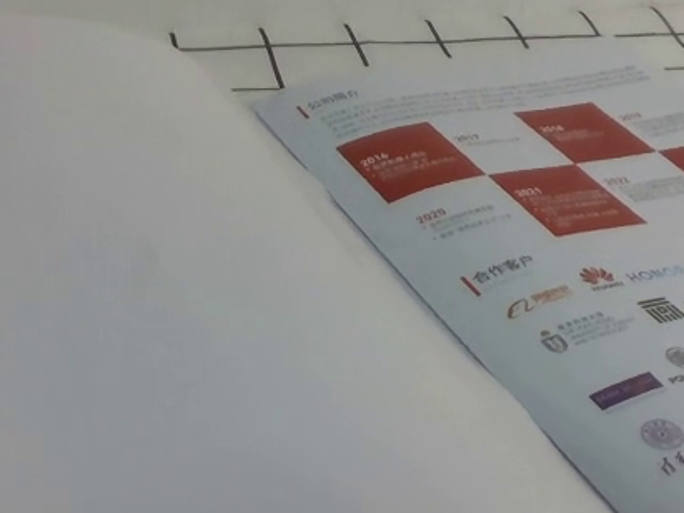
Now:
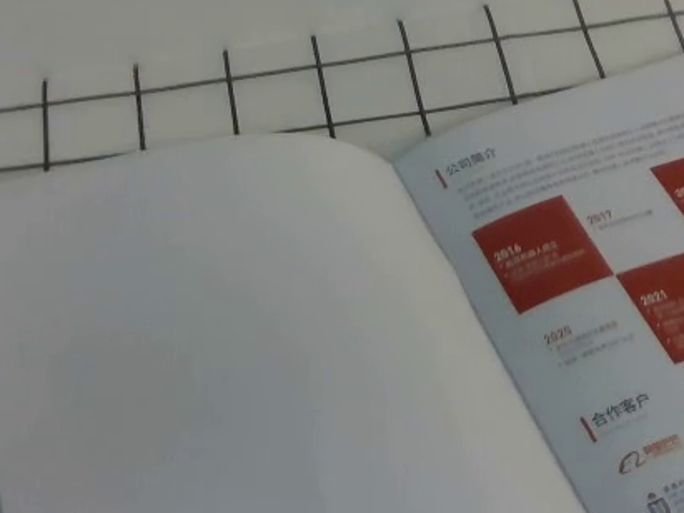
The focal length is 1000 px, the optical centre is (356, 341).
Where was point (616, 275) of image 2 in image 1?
[488, 175]
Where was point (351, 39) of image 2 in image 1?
[211, 33]
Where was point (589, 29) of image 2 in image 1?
[445, 43]
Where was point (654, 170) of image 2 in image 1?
[518, 114]
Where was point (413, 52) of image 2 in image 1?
[273, 46]
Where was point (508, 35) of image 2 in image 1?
[367, 41]
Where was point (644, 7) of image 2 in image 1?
[496, 33]
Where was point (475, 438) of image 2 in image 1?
[342, 281]
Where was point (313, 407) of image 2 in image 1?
[152, 235]
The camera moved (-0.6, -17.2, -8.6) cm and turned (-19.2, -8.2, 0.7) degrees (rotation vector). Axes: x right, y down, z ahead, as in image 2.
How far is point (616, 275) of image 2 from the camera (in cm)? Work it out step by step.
Same point in image 1: (488, 175)
Lens distortion: small
Corrected for the turn = (488, 175) rotated by (19.2, 8.2, -0.7) degrees = (661, -221)
Disparity in y = -221 - 275 = -496 px
Pixels from centre = -221 - 341 = -562 px
Depth = (focal length * move down - pixels from centre * move ahead) / disparity = (1000 * (-17.2) - (-562) * (-8.6)) / (-496) = (-17200 - 4833.2) / (-496) = -22033.2 / (-496) = 44.4 cm
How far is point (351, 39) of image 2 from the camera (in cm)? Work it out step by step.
Same point in image 1: (211, 33)
Lens distortion: small
Corrected for the turn = (211, 33) rotated by (19.2, 8.2, -0.7) degrees = (337, -386)
Disparity in y = -386 - 39 = -425 px
Pixels from centre = -386 - 341 = -727 px
Depth = (focal length * move down - pixels from centre * move ahead) / disparity = (1000 * (-17.2) - (-727) * (-8.6)) / (-425) = (-17200 - 6252.2) / (-425) = -23452.2 / (-425) = 55.2 cm
